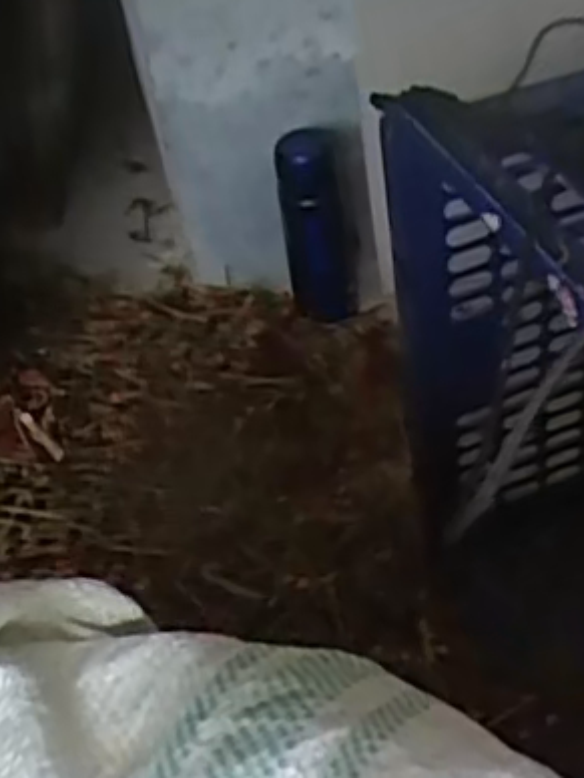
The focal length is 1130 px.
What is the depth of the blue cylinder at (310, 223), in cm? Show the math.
Edge pixels: (301, 128), (329, 322)
Actual size ~ 21.6 cm
Size in the image = sqrt((329 - 301)**2 + (322 - 128)**2) = 196 px
Distance from the camera = focal length * actual size / size in the image = 1130 * 21.6 / 196 = 124.5 cm
